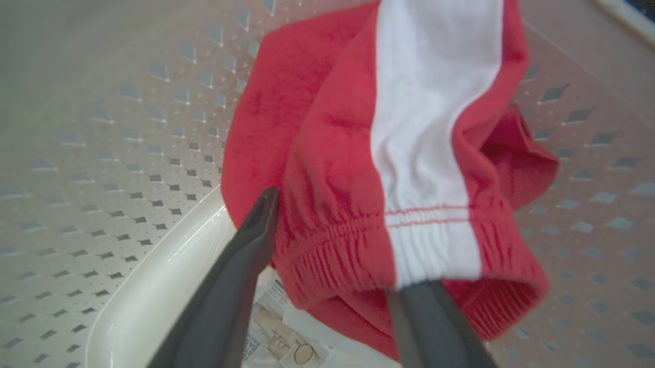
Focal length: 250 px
How far from the camera would you say the point at x=64, y=113 is?
73 millimetres.
What is the direct line distance between the point at x=136, y=57 and the point at x=64, y=113?
28 millimetres.
Is it the point at x=93, y=289 or the point at x=126, y=134 that's closer to the camera?
The point at x=126, y=134.
What's the z-distance of the point at x=142, y=220 from the camera?
125 millimetres.
Find the depth of the point at x=136, y=57.
80 millimetres.
Estimate how far from the lens the point at x=222, y=85 is.
111 millimetres.
What's the distance from my viewpoint to the point at x=337, y=248?
71 millimetres.
The point at x=126, y=134 from the point at x=222, y=85, distance?
43 millimetres.
